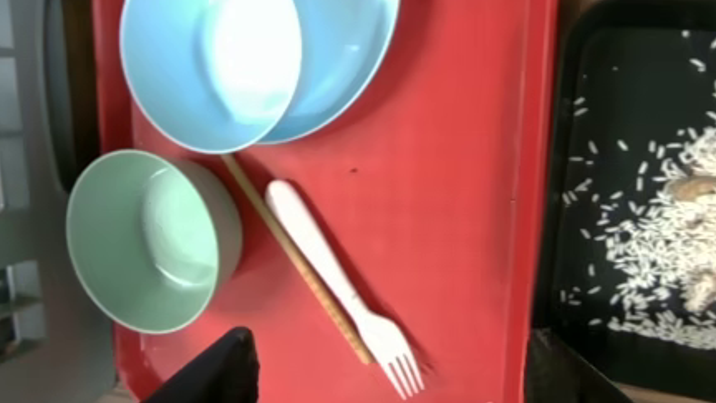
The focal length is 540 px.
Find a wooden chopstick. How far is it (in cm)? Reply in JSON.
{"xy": [319, 289], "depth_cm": 34.5}
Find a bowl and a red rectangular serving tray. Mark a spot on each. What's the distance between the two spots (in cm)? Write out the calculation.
Bowl: pixel (153, 218), depth: about 38.5 cm
Red rectangular serving tray: pixel (418, 176), depth: about 32.1 cm
Gap across the image: about 19.0 cm
Depth gap = 38.5 - 32.1 = 6.4 cm
Total distance = sqrt(gap across the image^2 + depth gap^2) = sqrt(19.0^2 + 6.4^2) = 20.0 cm
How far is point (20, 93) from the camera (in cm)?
34.6
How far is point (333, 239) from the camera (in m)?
0.343
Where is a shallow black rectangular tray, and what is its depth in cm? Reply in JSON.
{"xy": [647, 97], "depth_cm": 27.7}
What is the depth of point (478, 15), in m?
0.298
